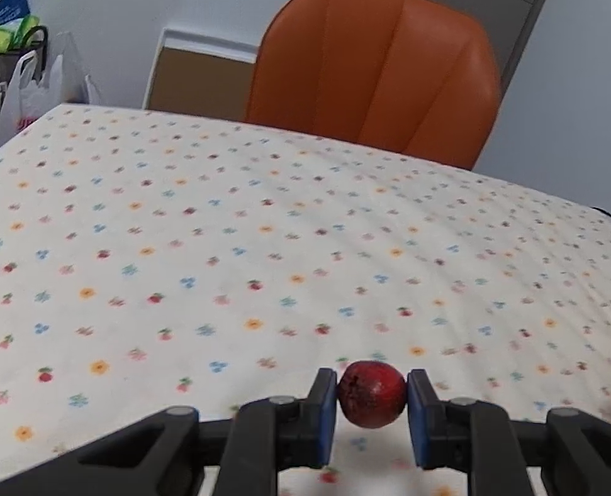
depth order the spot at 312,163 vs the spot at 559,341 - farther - the spot at 312,163
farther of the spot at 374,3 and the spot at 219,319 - the spot at 374,3
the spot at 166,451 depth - 8 centimetres
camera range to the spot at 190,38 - 162 centimetres
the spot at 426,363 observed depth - 24 centimetres
